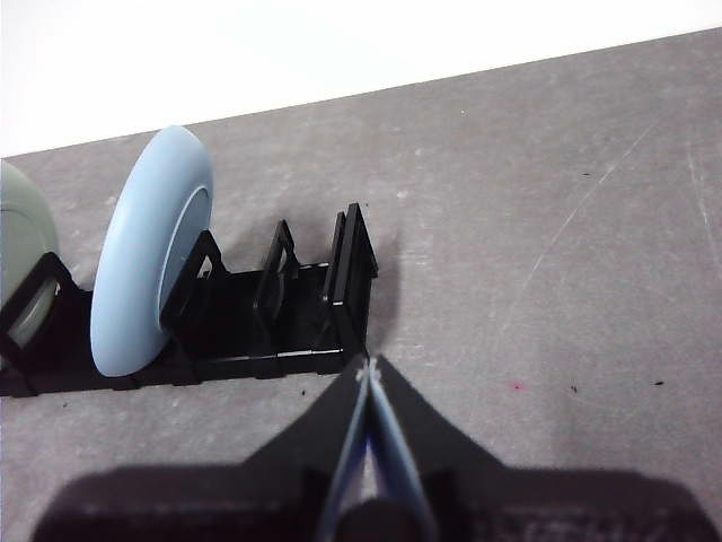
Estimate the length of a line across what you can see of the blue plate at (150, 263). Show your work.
Real span: about 18.5 cm
Edges: (104, 376), (192, 134)
Span in pixels = sqrt((192 - 104)^2 + (376 - 134)^2) = 258 px
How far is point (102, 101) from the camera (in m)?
0.822
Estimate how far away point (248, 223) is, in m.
0.584
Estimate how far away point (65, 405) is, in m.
0.438
